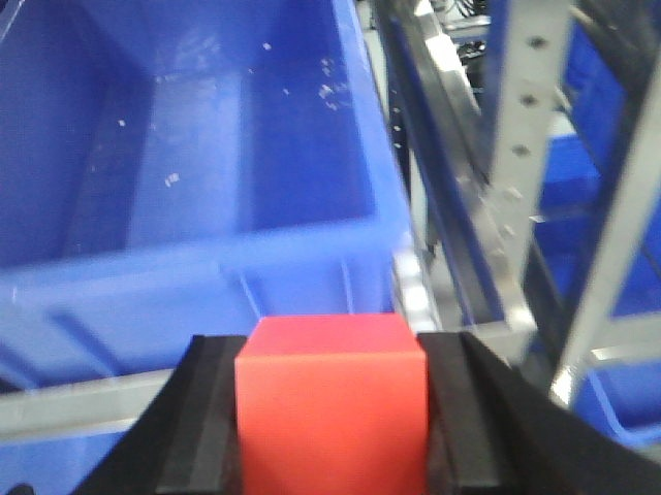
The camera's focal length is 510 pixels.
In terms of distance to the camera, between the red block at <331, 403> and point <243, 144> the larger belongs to point <243, 144>.
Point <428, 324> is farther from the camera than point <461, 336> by 34.9 centimeters.
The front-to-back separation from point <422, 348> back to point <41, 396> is 33.3 centimeters.
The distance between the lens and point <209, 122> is 63.3 centimeters.
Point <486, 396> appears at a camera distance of 9.0 centimeters.
